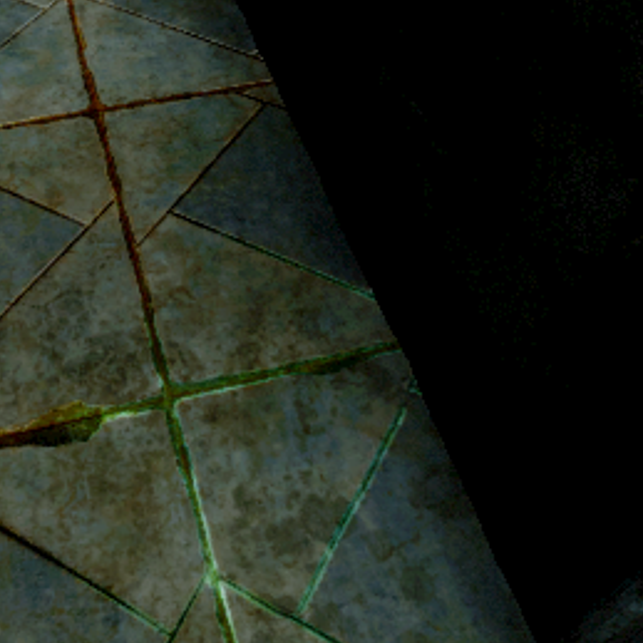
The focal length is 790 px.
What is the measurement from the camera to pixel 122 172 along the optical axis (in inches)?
101

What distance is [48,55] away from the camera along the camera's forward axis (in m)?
2.88

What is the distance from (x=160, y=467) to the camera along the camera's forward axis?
1.98 m

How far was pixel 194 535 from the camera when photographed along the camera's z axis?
1.89m

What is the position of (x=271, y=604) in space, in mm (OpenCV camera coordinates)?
(-123, 641, 1819)

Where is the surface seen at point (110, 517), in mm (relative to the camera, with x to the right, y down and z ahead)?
(-520, 474, 1889)

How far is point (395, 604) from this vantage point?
1.85 m

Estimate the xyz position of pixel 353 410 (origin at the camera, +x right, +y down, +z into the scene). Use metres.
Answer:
(0.07, 0.23, 2.13)

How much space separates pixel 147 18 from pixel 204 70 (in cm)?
40

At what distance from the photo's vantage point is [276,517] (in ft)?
6.36

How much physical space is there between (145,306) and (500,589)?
46.7 inches

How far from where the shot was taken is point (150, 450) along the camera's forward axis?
2002 millimetres

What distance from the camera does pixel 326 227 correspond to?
8.22ft

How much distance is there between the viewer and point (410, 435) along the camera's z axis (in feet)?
6.92
